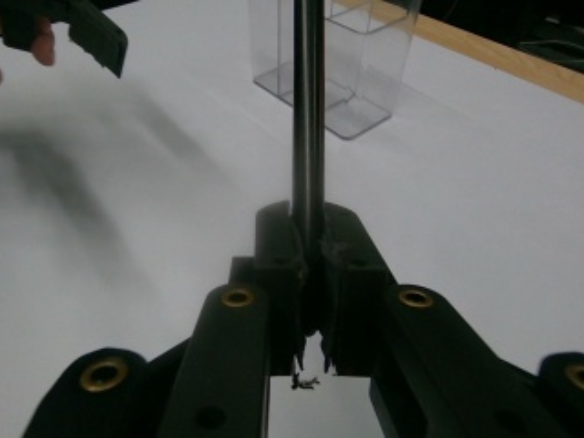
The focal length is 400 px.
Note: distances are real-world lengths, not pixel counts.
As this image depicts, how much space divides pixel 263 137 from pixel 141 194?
10.7 cm

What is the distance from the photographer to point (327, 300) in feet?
0.28

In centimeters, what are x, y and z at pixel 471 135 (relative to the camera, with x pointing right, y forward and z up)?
(14.2, 32.6, 6.6)

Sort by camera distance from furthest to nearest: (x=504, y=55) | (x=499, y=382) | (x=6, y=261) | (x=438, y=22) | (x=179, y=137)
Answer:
(x=438, y=22)
(x=504, y=55)
(x=179, y=137)
(x=6, y=261)
(x=499, y=382)

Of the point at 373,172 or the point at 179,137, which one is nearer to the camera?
the point at 373,172

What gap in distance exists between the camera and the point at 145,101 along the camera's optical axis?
0.35 meters

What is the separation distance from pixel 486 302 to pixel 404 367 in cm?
18.6

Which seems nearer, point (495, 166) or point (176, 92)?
point (495, 166)

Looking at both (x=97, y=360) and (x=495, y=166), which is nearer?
(x=97, y=360)

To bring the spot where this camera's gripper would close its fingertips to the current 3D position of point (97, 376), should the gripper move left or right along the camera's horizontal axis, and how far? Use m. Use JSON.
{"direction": "left", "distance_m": 0.030}

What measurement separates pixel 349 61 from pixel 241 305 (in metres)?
0.24

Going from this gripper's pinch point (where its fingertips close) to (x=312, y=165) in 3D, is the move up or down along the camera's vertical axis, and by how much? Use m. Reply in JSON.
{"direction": "up", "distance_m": 0.022}

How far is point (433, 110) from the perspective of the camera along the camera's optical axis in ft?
1.15

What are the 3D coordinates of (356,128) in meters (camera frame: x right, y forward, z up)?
(0.051, 0.323, 0.073)

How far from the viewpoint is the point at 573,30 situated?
184.5 cm

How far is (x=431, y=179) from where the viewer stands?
29.2cm

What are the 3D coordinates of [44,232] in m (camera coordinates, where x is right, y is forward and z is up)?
(-0.164, 0.250, -0.009)

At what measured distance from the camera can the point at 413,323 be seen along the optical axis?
6.8cm

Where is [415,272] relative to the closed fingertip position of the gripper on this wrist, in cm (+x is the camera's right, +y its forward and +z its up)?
(7.1, 12.7, -2.3)

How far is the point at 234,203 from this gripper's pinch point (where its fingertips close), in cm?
16.5

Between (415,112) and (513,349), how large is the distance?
8.22 inches

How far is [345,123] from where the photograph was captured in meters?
0.32

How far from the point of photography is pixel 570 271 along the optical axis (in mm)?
243

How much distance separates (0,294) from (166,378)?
0.22 m

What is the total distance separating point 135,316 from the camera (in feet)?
0.70

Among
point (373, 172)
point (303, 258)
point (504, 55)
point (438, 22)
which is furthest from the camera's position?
point (438, 22)

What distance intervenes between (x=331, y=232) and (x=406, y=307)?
2.7 centimetres
